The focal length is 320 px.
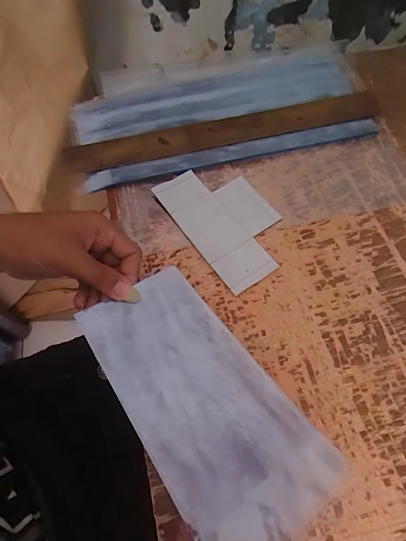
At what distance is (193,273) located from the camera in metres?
0.345

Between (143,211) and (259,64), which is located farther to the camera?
(259,64)

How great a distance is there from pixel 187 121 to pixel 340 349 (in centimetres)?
34.4

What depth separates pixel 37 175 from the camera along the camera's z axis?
851mm

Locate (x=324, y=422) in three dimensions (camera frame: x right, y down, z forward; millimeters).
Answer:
(106, 133, 280)

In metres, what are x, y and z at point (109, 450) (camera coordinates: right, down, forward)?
(-0.117, 0.224, 0.398)

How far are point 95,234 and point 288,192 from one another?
0.233 metres

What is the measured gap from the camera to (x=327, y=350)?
307mm

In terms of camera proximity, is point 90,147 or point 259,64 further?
point 259,64

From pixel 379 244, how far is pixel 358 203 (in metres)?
0.058

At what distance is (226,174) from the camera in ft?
1.330

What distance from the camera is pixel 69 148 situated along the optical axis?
41.1 centimetres

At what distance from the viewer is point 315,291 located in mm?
335

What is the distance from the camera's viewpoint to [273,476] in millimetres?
211

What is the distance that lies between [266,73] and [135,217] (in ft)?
0.945

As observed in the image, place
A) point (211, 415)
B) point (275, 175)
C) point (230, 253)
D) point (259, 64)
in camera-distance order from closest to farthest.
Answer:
1. point (211, 415)
2. point (230, 253)
3. point (275, 175)
4. point (259, 64)

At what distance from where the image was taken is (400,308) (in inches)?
12.84

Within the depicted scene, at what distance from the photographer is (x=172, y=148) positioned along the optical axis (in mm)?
415

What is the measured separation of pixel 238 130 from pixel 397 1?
741 mm

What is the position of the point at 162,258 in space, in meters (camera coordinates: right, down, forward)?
(-0.045, -0.013, 0.354)

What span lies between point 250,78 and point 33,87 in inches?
18.94

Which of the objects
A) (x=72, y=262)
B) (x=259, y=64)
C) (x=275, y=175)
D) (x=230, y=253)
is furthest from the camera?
(x=259, y=64)

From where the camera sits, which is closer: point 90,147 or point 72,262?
point 72,262
